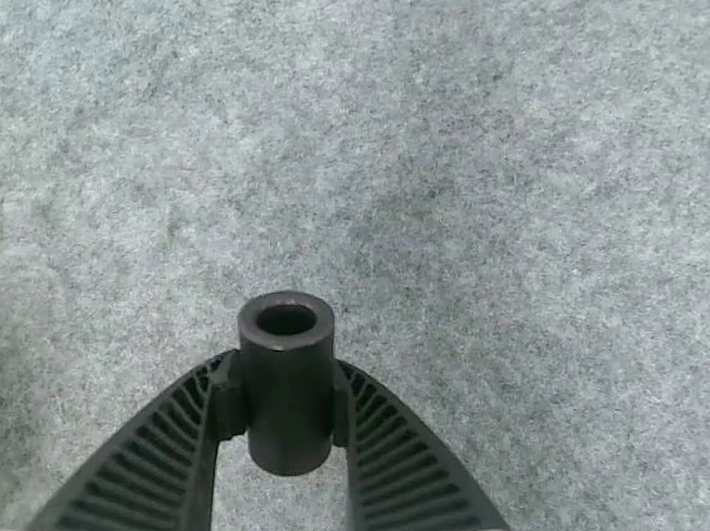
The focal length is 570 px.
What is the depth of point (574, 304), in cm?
20.4
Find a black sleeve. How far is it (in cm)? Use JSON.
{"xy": [284, 379], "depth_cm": 11.5}
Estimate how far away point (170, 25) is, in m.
0.269
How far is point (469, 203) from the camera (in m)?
0.221
